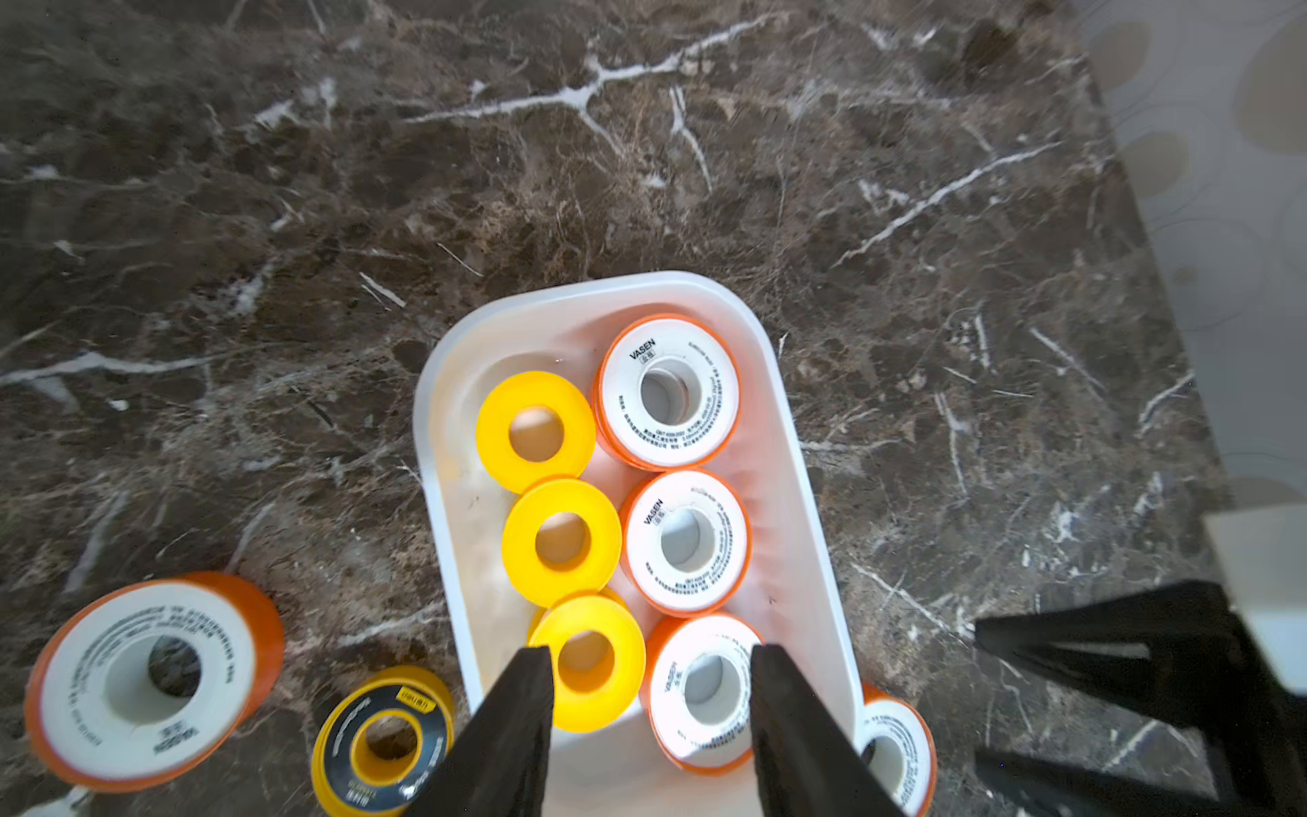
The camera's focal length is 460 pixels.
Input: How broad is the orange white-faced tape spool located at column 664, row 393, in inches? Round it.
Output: approx. 3in
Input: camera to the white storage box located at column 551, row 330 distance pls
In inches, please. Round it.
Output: approx. 9in
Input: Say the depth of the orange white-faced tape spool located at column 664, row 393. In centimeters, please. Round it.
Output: approx. 24cm
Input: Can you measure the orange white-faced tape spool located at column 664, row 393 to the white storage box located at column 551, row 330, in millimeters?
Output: approx. 63mm
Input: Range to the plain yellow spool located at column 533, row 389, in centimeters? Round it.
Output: approx. 23cm
